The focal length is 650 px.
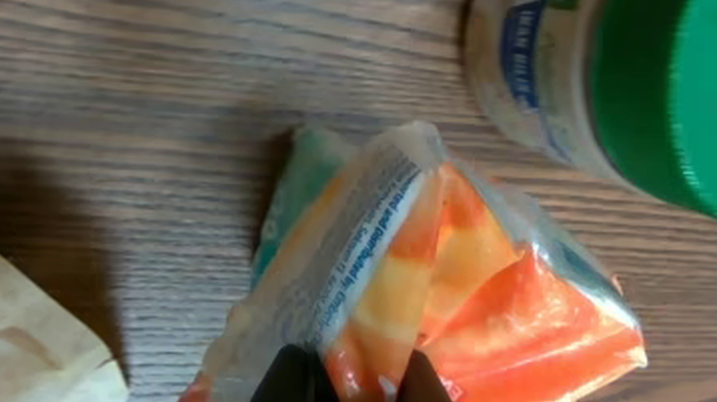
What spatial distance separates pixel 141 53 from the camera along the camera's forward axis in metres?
0.163

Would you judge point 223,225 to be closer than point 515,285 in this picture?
No

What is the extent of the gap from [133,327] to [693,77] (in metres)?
0.152

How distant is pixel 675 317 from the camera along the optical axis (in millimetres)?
240

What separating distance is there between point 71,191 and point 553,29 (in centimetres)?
12.6

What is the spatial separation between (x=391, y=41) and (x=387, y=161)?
87 mm

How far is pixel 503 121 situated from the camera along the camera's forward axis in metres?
0.176

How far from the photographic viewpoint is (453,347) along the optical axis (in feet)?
0.327

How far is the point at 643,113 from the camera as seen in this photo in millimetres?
118

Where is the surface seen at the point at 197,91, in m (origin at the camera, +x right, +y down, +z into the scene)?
(-0.043, -0.029, 0.170)

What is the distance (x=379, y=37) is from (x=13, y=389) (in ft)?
0.404

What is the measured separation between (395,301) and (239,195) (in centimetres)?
10.2

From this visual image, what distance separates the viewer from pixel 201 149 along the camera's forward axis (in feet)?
0.573

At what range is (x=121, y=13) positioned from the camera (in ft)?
0.522

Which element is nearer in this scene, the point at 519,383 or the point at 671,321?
the point at 519,383

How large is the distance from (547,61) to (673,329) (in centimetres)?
14.6

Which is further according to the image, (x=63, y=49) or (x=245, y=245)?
(x=245, y=245)

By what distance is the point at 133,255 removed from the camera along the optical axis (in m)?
0.178

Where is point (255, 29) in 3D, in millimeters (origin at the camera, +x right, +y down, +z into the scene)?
(-27, -46, 169)

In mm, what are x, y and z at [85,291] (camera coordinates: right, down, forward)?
(-74, 24, 177)

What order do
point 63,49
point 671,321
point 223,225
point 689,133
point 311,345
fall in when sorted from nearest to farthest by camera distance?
1. point 311,345
2. point 689,133
3. point 63,49
4. point 223,225
5. point 671,321

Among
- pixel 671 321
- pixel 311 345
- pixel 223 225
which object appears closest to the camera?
pixel 311 345

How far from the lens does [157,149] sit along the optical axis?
0.171 metres
